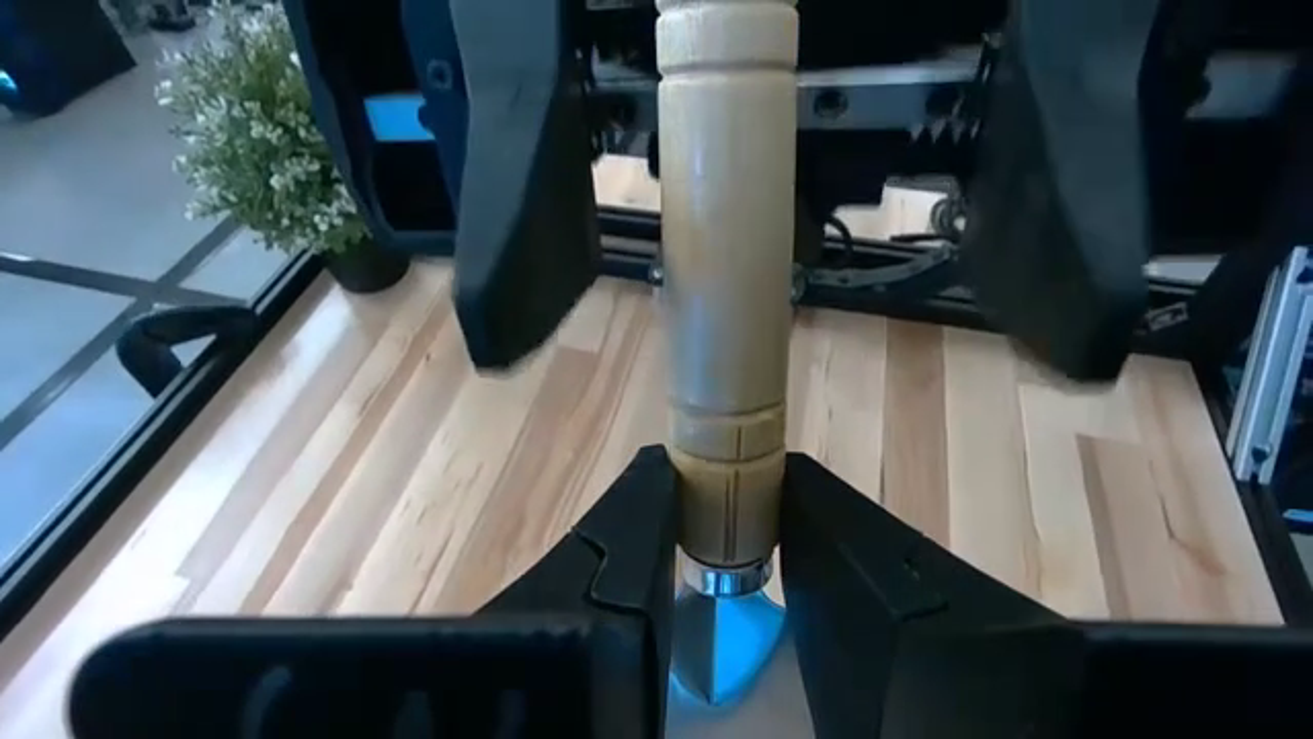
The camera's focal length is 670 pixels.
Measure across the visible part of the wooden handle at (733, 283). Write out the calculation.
True span ~ 1.6 cm
Endpoints: (665, 283), (788, 283)
Span in the image = 788 - 665 = 123 px
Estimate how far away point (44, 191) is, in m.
2.23
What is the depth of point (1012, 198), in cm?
8.8
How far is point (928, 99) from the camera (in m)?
0.12
